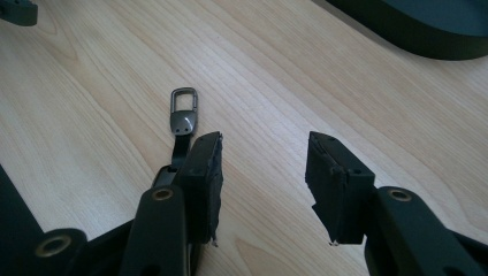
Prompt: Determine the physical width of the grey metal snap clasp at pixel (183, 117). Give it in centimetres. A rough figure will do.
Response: 2 centimetres

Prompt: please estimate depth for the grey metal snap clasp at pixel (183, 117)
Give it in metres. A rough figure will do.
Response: 0.19 metres

